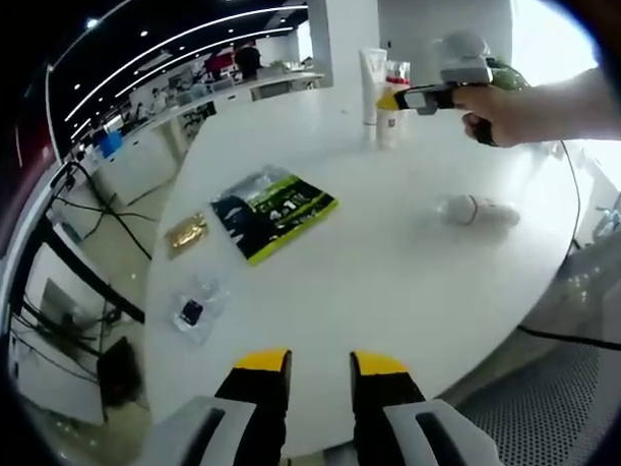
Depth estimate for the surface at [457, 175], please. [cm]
It's roughly 27.3 cm from the lens.
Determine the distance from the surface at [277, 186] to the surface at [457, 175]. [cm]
About 27.5 cm apart.
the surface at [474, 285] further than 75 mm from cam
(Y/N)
Y
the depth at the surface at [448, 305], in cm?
14.5 cm from the camera.
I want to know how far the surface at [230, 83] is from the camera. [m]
The camera is 2.894 m from the surface at [230, 83].
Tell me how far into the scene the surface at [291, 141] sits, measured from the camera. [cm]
40.0 cm or so.
